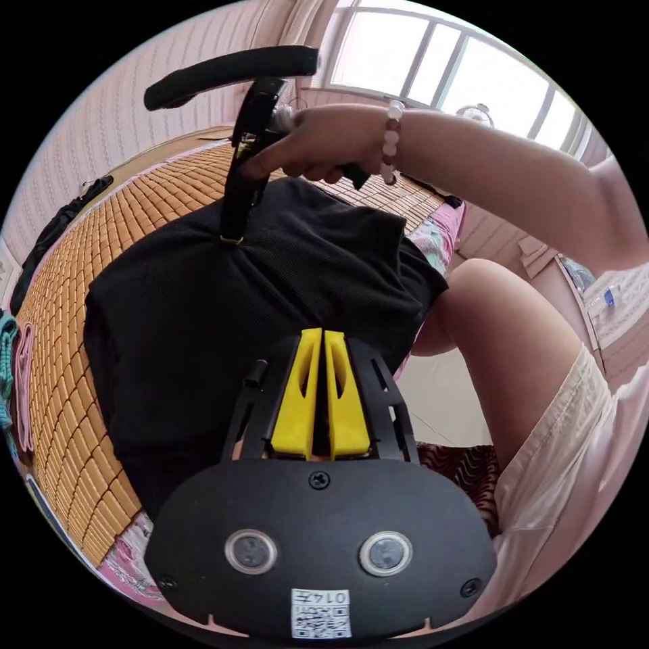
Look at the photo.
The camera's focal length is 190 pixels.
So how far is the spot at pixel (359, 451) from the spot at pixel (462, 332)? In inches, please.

15.2 inches

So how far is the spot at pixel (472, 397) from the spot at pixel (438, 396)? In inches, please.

13.0 inches

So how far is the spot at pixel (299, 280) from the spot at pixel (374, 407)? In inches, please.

7.7 inches

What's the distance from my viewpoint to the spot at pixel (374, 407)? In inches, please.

2.9 inches

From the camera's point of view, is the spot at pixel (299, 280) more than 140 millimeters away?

yes

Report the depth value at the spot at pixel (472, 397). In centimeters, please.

101.9 centimeters

